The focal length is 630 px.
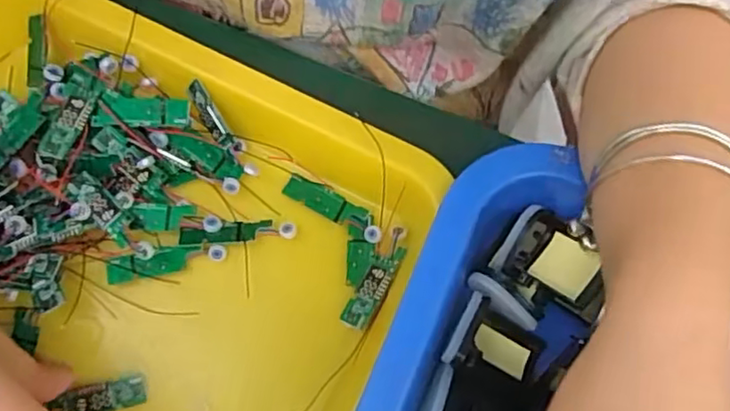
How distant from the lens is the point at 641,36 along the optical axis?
27.5cm

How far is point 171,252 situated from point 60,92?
3.57 inches

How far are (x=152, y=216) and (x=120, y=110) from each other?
4.9 centimetres

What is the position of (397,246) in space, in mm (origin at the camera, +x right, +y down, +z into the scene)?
(15, 19, 290)

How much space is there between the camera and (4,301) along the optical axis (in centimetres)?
27.9

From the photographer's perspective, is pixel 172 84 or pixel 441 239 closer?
pixel 441 239

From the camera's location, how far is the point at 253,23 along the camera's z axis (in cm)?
30.6

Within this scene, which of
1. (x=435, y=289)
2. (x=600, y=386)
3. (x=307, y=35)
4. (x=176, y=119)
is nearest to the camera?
(x=600, y=386)

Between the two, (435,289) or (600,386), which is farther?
(435,289)

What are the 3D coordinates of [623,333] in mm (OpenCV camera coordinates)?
(78, 38, 190)

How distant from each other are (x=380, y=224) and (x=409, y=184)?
0.085 feet

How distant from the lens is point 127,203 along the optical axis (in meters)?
0.28

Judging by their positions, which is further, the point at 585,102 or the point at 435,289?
the point at 585,102

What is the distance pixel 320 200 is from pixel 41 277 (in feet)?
0.41

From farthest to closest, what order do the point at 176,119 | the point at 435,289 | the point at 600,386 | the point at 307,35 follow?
the point at 307,35 > the point at 176,119 > the point at 435,289 > the point at 600,386

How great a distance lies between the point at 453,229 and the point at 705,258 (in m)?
0.10

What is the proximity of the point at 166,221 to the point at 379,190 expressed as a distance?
0.321 ft

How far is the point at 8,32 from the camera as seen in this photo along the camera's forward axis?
301mm

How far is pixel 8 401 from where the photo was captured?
202 mm

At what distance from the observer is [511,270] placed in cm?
27.8

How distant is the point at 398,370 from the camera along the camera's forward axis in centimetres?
24.6

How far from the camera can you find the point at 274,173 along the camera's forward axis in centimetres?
30.5

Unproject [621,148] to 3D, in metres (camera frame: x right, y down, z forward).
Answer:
(0.100, -0.022, 0.246)
